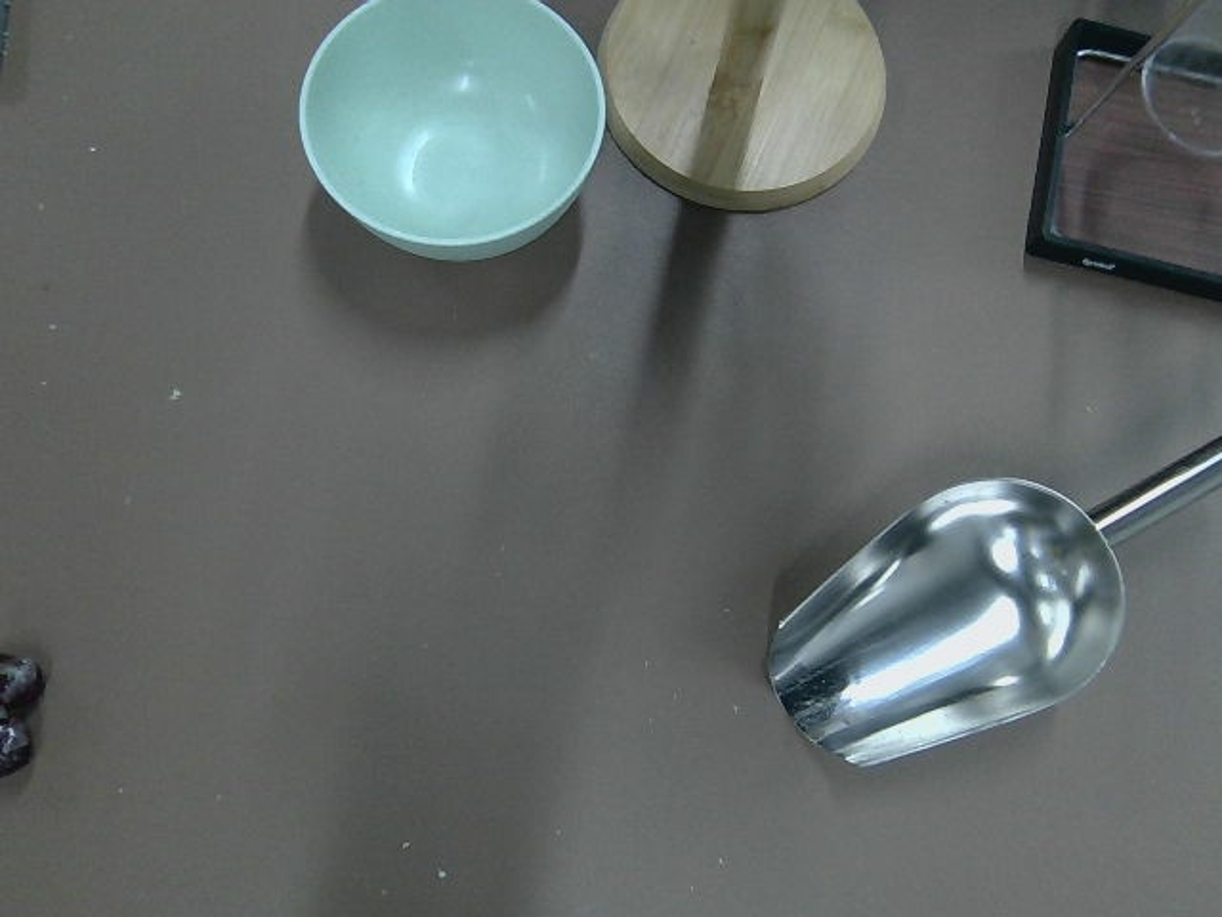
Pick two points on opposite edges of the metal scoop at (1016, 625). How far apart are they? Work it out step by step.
Physical size ≈ 9.7 cm
Edges: (969, 483), (1044, 708)
Apparent size = √((1044 − 969)² + (708 − 483)²) = 237 px
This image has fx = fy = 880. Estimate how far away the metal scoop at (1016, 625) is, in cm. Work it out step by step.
Depth = focal length × physical size ÷ apparent size = 880 × 9.7 ÷ 237 = 36.0 cm
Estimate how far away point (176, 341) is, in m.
0.419
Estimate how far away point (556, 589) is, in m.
0.399
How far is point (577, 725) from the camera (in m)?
0.386
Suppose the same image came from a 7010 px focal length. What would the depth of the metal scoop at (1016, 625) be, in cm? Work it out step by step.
Depth = focal length × physical size ÷ apparent size = 7010 × 9.7 ÷ 237 = 286.9 cm
